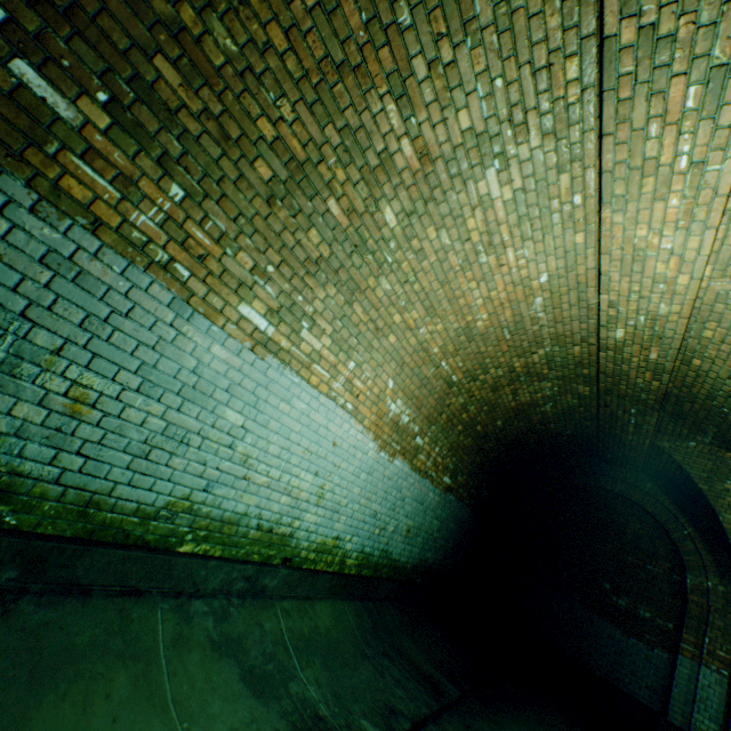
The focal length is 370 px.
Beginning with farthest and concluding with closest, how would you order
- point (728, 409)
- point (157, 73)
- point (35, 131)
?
point (728, 409) > point (157, 73) > point (35, 131)

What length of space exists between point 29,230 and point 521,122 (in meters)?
3.28

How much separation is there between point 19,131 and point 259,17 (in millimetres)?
1426

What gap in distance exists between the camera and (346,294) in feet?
11.4

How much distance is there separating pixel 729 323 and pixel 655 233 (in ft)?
4.78

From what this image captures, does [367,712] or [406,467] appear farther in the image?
[406,467]

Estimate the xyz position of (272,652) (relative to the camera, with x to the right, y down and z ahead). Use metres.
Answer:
(-0.76, 2.34, 2.97)

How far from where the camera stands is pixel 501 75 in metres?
2.59

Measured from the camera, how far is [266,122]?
243 cm

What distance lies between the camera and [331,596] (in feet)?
14.1

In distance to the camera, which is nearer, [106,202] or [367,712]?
[106,202]

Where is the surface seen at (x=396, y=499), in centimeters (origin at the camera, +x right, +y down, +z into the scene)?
(46, 195, 532)

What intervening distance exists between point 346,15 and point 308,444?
10.8 feet

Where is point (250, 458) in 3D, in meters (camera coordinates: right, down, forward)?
(-0.99, 0.80, 3.14)

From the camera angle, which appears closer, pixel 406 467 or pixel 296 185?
pixel 296 185

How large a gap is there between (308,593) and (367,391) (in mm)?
2286

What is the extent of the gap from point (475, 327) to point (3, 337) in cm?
438

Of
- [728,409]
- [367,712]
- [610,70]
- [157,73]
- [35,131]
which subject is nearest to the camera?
[35,131]

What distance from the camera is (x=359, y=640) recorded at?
13.3ft

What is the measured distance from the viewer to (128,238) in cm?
212

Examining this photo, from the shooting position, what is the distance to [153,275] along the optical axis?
2271 millimetres

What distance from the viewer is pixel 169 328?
2.41 metres

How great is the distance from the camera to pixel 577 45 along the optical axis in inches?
93.9
